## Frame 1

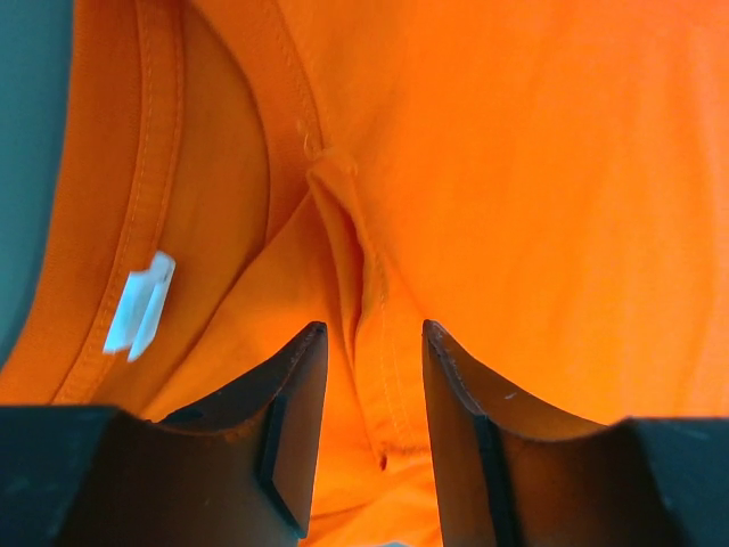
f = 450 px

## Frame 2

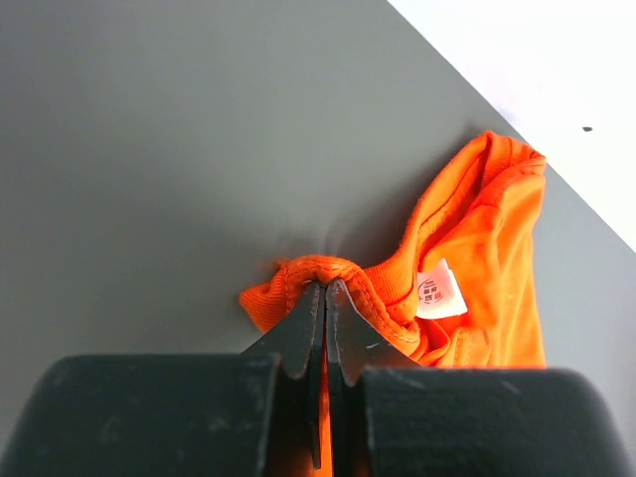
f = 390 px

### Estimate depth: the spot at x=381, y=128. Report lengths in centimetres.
About 16.9 centimeters

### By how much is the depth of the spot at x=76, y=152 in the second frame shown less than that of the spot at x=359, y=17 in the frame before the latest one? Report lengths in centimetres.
3.4 centimeters

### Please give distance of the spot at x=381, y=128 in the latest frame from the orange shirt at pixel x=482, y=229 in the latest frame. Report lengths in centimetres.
About 7.2 centimeters

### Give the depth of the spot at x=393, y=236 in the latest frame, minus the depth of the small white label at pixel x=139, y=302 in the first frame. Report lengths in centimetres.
3.6 centimeters

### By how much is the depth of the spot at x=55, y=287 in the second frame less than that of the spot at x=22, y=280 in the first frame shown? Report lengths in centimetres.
3.0 centimeters

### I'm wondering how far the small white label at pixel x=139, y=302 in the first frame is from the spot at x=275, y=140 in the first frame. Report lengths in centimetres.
About 6.8 centimeters

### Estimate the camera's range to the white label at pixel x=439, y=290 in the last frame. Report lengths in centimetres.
About 17.4 centimeters

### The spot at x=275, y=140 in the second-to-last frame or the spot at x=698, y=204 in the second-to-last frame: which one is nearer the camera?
The spot at x=275, y=140 in the second-to-last frame

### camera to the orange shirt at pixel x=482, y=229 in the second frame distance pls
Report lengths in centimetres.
About 19.0 centimeters

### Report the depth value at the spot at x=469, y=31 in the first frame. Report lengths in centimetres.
About 14.9 centimeters

